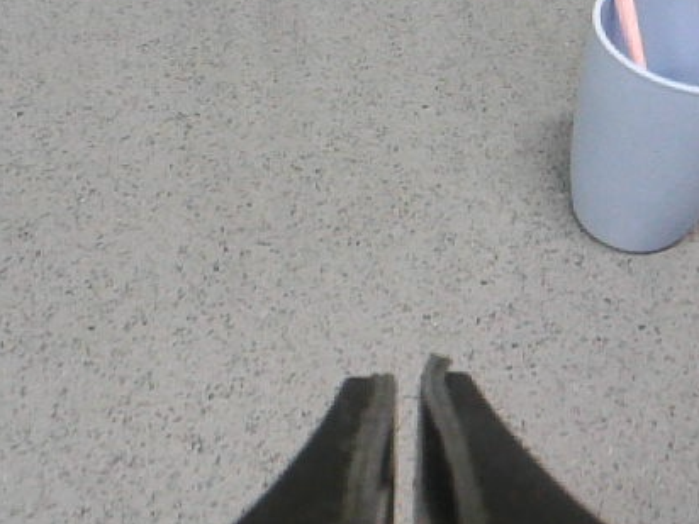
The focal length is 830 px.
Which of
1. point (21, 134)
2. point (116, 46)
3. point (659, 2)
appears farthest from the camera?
point (116, 46)

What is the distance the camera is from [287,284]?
361 millimetres

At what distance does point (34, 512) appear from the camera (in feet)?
0.988

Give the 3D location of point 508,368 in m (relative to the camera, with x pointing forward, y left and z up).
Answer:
(0.333, -0.064, -0.043)

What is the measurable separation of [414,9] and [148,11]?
0.154 m

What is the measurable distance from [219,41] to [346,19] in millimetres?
74

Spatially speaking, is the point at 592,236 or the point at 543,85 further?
the point at 543,85

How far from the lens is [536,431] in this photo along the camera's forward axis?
0.316m

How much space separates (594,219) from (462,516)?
11.73 inches

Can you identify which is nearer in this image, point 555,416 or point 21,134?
point 555,416

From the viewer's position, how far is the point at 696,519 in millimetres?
293

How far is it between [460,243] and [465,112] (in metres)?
0.089

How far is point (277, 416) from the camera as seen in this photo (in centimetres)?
32.2

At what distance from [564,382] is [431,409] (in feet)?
0.764

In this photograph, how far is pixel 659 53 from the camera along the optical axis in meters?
0.349

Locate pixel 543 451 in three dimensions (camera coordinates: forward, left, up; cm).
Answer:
(31.0, -7.3, -7.1)

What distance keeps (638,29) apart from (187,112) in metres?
0.226

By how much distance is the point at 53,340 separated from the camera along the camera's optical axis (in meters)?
0.345

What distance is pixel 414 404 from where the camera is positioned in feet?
1.065

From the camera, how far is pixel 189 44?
466 millimetres

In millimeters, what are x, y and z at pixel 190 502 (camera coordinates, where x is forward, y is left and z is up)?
(302, 55, -85)

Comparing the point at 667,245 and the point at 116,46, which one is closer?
the point at 667,245

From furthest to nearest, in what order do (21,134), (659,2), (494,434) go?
(21,134), (659,2), (494,434)
